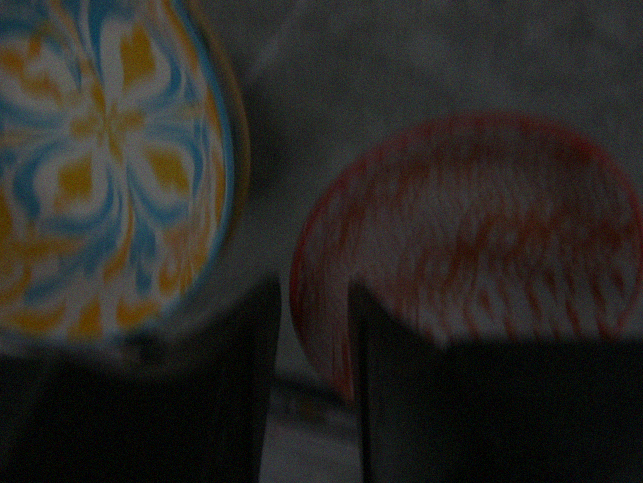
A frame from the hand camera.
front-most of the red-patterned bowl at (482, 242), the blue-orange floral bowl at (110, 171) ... the blue-orange floral bowl
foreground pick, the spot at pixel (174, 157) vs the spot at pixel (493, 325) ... the spot at pixel (174, 157)
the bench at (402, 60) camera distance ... 155 millimeters
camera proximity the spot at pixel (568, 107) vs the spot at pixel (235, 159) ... the spot at pixel (235, 159)
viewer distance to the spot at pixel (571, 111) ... 163 millimeters
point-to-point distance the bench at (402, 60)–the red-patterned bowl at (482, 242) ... 83 millimeters
